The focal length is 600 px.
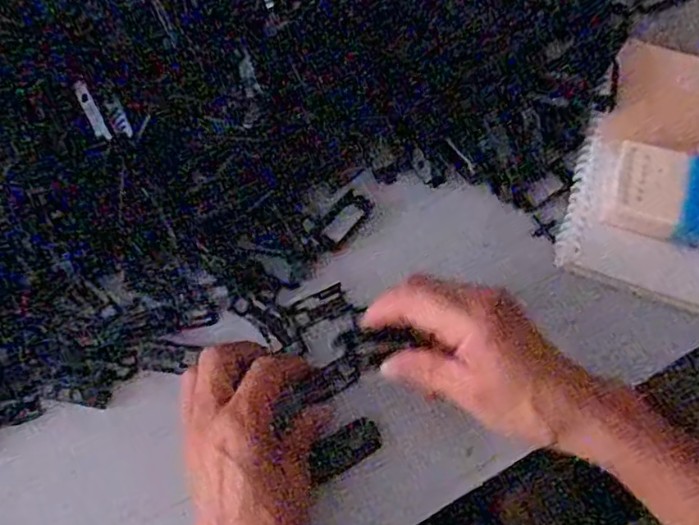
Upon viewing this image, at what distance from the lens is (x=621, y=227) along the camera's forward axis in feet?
1.32

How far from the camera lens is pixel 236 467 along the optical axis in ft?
0.99

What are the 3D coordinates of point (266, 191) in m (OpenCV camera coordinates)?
(-0.058, -0.049, 0.415)

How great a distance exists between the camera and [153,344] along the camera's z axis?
0.39 metres

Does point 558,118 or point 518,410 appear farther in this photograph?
point 558,118

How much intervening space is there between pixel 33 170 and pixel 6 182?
0.02 meters

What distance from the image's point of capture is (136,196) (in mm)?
392

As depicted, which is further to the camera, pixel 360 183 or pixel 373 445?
pixel 360 183

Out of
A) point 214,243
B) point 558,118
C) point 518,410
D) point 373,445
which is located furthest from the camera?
point 558,118

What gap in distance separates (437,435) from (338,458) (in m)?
0.06

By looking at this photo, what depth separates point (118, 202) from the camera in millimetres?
391

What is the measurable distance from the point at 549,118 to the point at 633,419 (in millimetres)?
231

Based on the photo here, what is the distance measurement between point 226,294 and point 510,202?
0.21 m

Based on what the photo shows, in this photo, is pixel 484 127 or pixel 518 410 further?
pixel 484 127

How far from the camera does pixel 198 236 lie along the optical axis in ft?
1.31

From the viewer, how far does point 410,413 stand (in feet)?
1.23

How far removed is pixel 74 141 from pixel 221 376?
18.4cm

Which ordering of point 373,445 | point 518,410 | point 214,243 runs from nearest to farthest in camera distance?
point 518,410 → point 373,445 → point 214,243

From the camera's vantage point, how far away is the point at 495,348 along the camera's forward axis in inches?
11.90

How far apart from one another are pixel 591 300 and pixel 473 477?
0.473ft

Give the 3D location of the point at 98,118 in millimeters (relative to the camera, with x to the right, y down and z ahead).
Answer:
(-161, -93, 383)

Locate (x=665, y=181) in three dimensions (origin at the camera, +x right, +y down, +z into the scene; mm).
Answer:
(212, -54, 399)

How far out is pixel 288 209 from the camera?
41.8 centimetres
